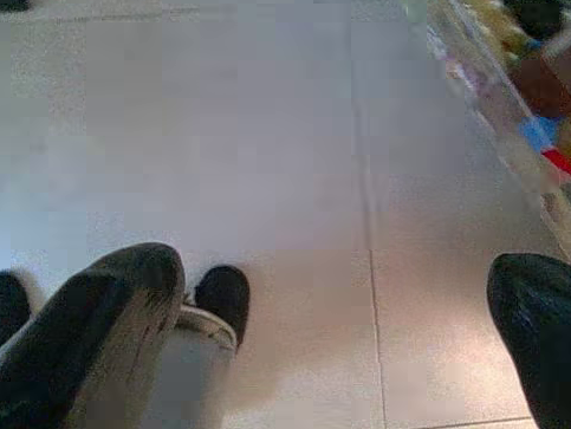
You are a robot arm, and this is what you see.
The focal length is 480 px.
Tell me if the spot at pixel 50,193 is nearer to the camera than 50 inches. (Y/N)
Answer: Y
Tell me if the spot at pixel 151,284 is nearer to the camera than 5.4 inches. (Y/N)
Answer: Y
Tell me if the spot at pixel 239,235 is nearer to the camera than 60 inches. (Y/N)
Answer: Y
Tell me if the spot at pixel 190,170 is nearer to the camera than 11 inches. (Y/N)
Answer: N
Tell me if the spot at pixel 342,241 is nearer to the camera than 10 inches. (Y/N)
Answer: N
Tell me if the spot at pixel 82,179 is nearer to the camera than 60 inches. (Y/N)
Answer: Y
